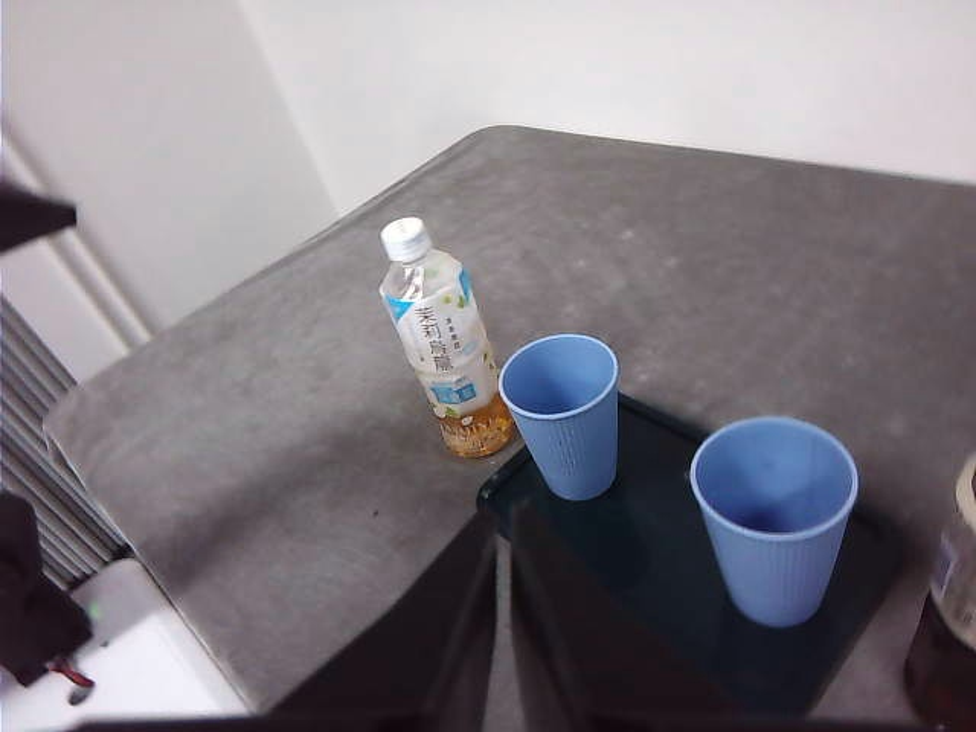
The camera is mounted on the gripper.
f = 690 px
Before the grasp: does the jasmine bottle fit within a 5 inches grip aperture? Answer yes or no.

yes

How far off is the tray from whoever took this picture, in inches?

17.3 inches

At what distance from the camera does the jasmine bottle appear, in inches?

19.7 inches

